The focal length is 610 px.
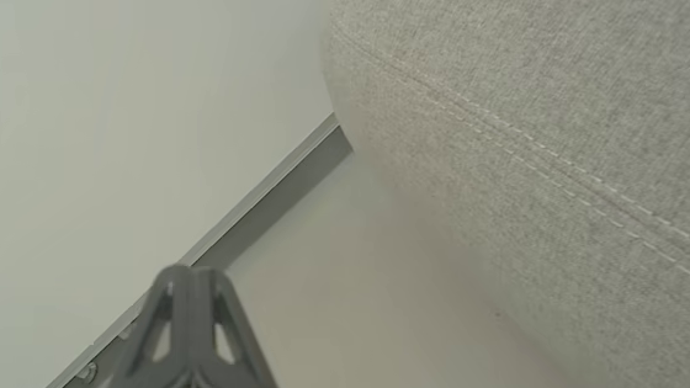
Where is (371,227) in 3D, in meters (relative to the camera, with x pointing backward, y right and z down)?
(-0.769, 0.031, 0.041)

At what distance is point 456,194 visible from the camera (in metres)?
0.309

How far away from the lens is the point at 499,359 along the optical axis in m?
0.584

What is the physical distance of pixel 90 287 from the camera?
76.4 cm

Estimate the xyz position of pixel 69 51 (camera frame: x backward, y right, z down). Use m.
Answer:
(-0.621, -0.289, -0.158)

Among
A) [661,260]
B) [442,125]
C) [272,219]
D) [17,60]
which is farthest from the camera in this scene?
[272,219]

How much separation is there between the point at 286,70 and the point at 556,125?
0.528 metres

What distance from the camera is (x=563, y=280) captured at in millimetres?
251

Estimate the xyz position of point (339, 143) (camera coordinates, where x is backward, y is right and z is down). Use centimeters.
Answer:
(-85.9, -1.0, -6.7)

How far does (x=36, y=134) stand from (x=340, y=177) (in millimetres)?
404

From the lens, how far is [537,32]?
0.871 feet

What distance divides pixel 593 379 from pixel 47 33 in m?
0.580

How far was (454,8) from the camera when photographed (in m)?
0.308

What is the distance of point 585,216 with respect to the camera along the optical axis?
235 mm

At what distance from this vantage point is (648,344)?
221 mm

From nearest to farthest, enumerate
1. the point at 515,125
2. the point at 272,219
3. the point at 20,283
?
1. the point at 515,125
2. the point at 20,283
3. the point at 272,219

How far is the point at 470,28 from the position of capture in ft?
0.971

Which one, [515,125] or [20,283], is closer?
[515,125]

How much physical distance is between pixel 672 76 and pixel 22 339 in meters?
0.799

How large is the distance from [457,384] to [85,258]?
1.558 ft

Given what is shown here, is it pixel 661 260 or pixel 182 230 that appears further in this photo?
pixel 182 230

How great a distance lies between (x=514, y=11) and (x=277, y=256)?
597mm

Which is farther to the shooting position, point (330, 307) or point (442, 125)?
point (330, 307)
